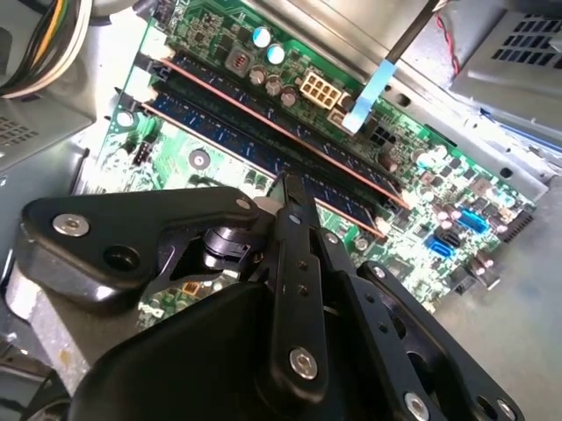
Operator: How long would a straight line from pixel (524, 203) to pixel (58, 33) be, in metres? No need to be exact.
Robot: The distance is about 0.27 metres.
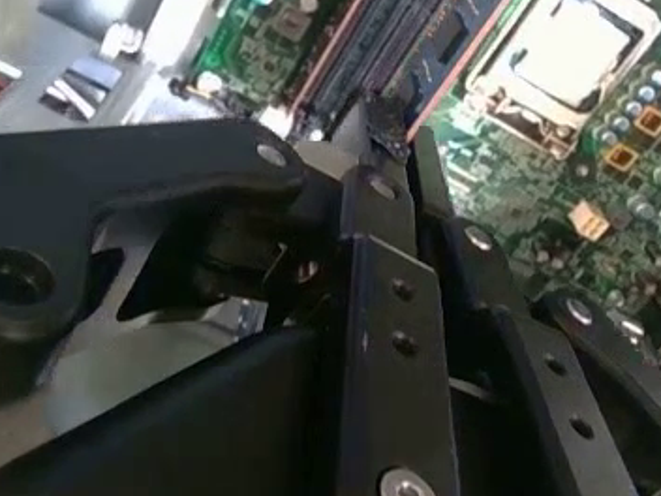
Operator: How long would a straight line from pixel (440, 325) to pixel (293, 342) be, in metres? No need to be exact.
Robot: The distance is about 0.02 metres.
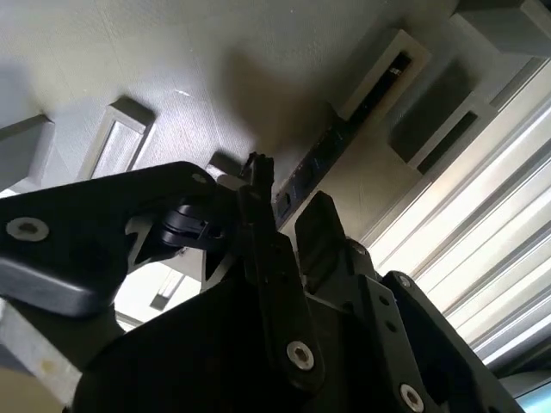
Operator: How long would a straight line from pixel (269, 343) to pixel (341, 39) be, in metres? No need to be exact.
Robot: The distance is about 0.12 metres.
